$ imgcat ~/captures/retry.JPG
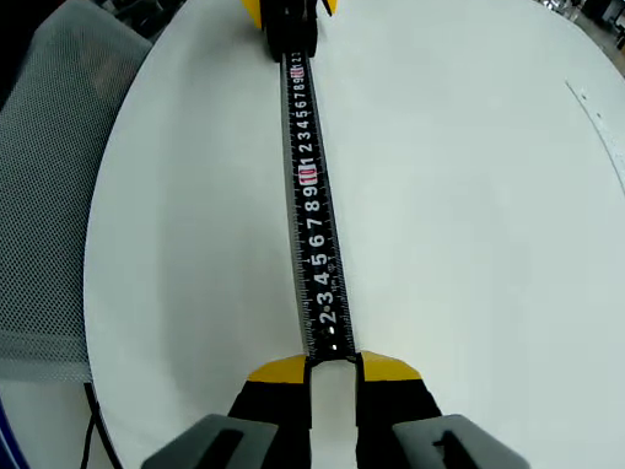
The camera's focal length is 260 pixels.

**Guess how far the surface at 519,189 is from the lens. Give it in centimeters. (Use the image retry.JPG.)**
Looks like 14.4 cm.

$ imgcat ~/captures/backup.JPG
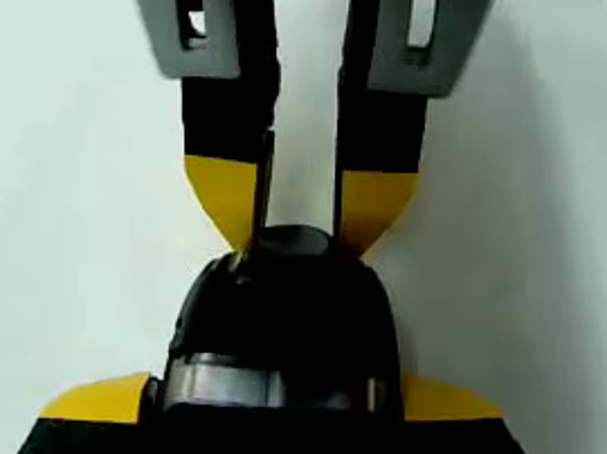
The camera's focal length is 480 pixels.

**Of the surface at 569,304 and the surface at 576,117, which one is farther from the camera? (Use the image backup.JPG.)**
I'd go with the surface at 576,117.

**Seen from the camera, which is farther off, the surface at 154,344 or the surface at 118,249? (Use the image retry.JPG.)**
It's the surface at 118,249.

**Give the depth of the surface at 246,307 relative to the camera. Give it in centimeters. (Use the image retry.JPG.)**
About 14.2 cm from the camera.

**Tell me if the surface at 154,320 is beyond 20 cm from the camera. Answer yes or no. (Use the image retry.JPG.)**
no

